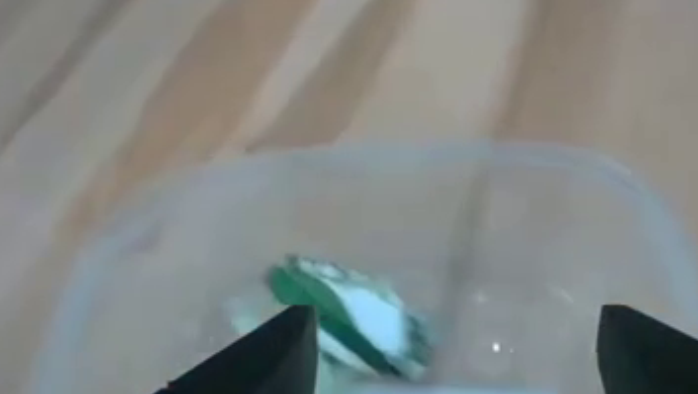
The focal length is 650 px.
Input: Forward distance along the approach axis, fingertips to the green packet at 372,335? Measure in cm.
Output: about 6.0 centimeters
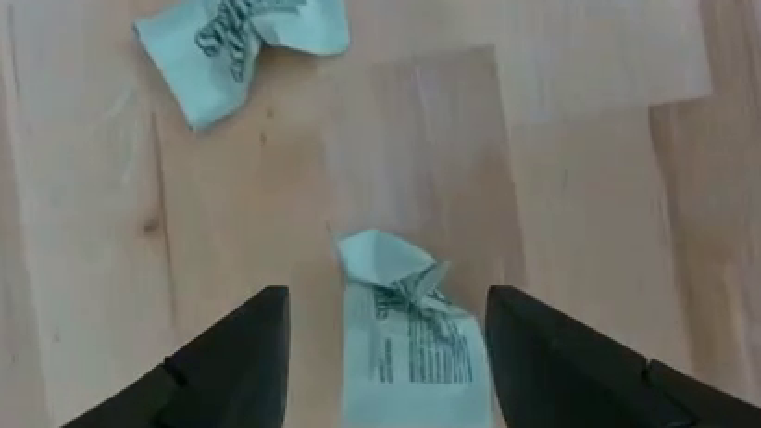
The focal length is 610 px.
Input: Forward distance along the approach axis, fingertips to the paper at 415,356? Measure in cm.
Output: about 2.6 centimeters
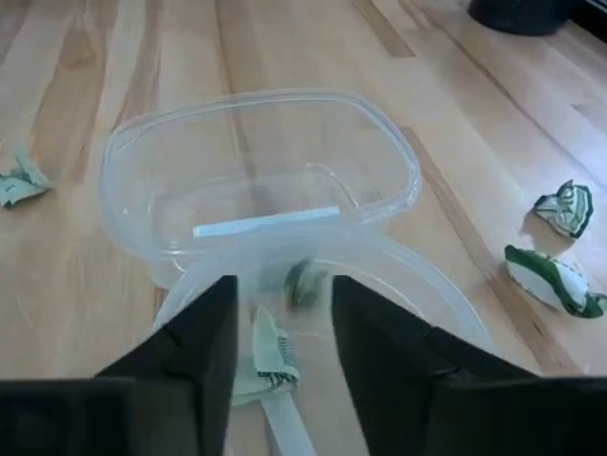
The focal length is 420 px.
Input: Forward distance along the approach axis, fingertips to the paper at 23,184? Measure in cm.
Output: about 13.4 centimeters
